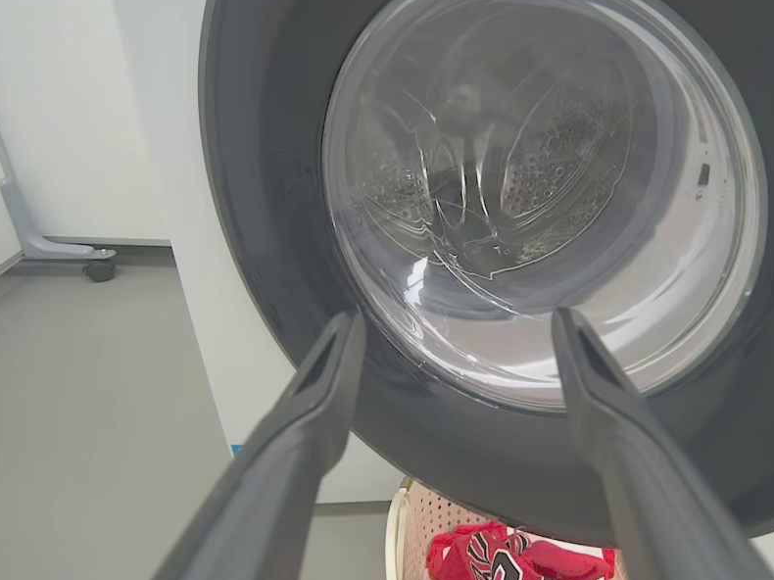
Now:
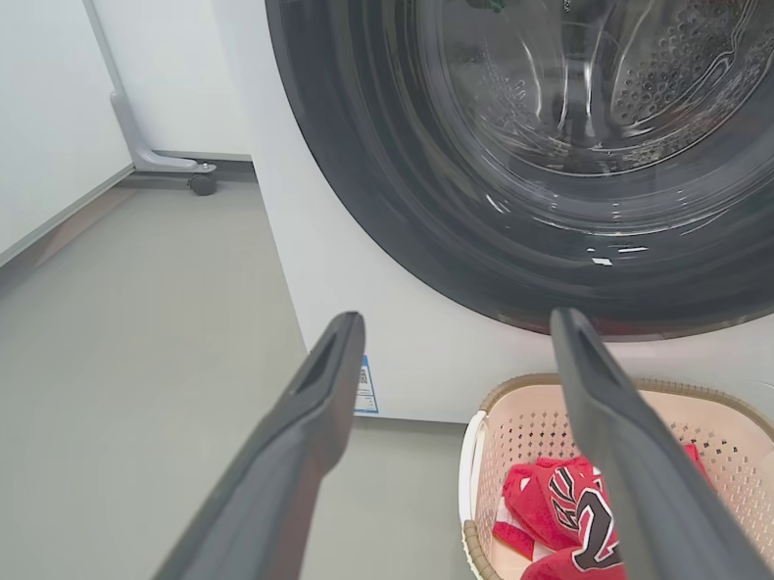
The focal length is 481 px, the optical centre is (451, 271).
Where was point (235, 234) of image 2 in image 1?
[139, 322]
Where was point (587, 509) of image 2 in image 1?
[499, 568]
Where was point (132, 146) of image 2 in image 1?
[22, 233]
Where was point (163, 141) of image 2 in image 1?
[56, 227]
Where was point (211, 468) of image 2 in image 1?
[126, 578]
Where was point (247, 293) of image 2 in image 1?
[155, 385]
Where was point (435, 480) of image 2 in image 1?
[361, 560]
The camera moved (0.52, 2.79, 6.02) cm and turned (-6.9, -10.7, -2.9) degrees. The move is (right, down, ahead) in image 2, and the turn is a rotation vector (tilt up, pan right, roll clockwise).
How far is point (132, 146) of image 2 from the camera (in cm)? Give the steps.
Same point in image 1: (22, 233)
Lens distortion: too large to triangulate
Depth ≈ 99.9 cm
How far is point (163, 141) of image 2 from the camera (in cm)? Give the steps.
Same point in image 1: (56, 227)
Lens distortion: too large to triangulate
Depth ≈ 101.4 cm
